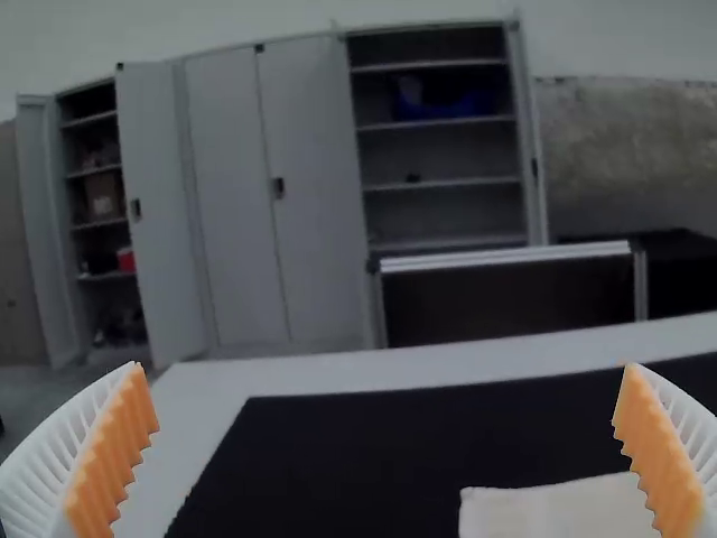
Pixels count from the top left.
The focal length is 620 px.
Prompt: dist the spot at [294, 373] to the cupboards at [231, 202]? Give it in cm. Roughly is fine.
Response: approximately 263 cm

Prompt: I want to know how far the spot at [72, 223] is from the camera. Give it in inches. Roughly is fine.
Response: approximately 139 in

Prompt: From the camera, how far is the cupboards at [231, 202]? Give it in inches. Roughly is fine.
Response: approximately 137 in

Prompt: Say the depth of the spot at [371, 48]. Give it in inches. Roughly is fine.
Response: approximately 138 in

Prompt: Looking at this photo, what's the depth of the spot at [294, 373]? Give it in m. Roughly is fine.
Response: approximately 1.04 m

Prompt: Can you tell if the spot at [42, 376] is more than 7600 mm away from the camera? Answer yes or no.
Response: no

